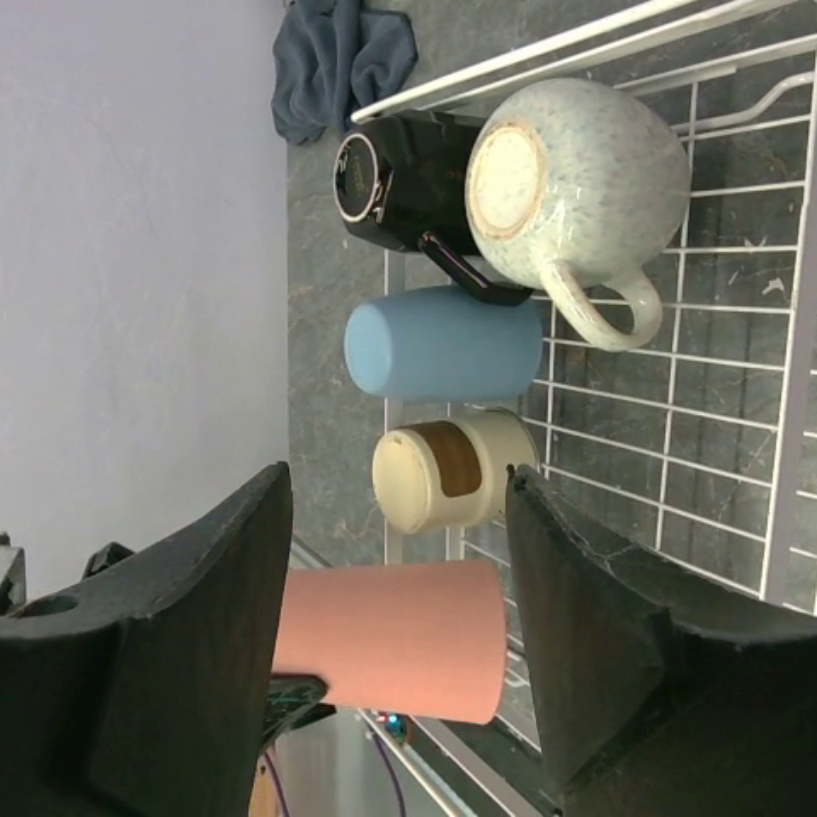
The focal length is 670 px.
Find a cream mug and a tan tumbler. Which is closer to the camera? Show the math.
Cream mug: pixel (577, 177), depth ≈ 27.7 cm
Tan tumbler: pixel (407, 639), depth ≈ 32.8 cm
Compare the depths: 27.7 < 32.8
Closer: cream mug
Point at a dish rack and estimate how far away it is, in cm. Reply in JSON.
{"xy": [702, 443], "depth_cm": 37.6}
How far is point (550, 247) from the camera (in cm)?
29.3
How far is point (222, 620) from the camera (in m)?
0.089
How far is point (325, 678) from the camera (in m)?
0.324
